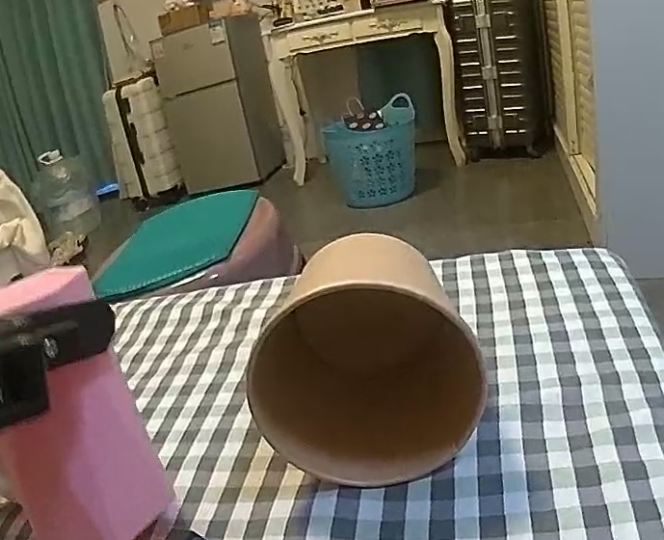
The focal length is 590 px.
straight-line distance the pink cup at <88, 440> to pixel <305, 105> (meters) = 2.71
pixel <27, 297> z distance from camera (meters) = 0.19
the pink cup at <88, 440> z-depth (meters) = 0.19
